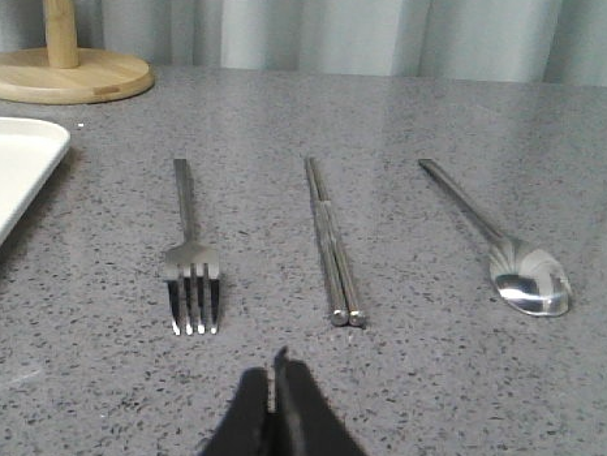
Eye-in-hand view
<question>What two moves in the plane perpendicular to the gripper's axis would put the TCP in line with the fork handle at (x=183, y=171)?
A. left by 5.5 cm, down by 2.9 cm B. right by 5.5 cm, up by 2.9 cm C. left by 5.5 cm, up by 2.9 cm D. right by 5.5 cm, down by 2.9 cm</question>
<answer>A. left by 5.5 cm, down by 2.9 cm</answer>
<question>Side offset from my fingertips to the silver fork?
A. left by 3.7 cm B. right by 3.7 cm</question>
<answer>A. left by 3.7 cm</answer>
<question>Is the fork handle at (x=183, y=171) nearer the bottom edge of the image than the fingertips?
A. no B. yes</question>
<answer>A. no</answer>
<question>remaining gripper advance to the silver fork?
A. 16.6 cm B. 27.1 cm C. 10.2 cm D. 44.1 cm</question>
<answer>A. 16.6 cm</answer>
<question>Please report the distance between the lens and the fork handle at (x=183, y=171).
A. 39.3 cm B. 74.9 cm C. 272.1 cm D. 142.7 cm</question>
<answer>A. 39.3 cm</answer>
